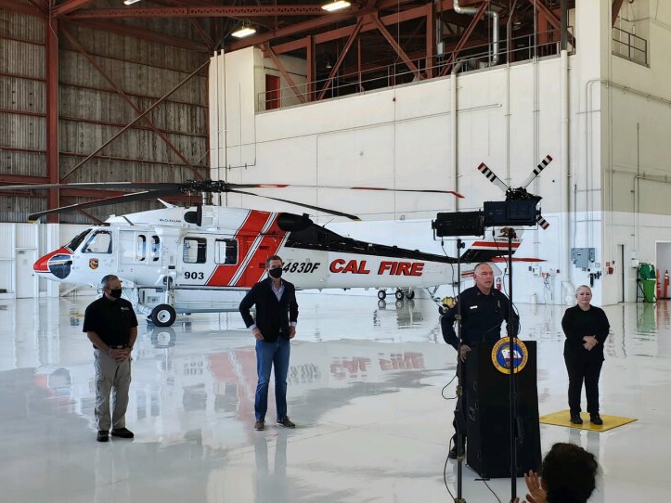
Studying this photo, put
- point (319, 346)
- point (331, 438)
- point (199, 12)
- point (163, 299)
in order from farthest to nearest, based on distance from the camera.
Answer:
point (199, 12) → point (163, 299) → point (319, 346) → point (331, 438)

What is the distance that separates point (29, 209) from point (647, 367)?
24.0 metres

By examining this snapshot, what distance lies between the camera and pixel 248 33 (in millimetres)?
25815

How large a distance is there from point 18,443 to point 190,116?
88.2 ft

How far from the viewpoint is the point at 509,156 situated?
74.3ft

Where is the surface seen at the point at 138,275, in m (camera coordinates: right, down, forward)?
(-4.13, 0.50, 14.85)

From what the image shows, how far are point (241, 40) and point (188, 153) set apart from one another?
5413mm

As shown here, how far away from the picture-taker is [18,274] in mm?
26903

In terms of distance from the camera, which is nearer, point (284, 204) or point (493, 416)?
point (493, 416)

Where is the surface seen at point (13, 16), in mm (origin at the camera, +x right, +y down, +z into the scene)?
(-12112, -8849, 26450)

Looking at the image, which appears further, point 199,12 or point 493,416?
point 199,12

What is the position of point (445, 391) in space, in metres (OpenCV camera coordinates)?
(1.25, 1.60, 8.19)

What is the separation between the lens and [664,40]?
23942mm

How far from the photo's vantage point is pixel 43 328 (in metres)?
15.5

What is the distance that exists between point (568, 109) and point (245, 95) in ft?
46.3

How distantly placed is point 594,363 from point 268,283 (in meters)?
3.08

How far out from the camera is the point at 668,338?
13287 millimetres

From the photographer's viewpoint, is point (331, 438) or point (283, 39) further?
point (283, 39)

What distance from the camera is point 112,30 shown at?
28.8 meters

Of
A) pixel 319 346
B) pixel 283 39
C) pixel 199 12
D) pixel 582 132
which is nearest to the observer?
pixel 319 346

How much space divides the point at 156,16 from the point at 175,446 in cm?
2307

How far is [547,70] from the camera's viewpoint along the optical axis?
2196 cm

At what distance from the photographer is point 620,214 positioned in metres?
21.9
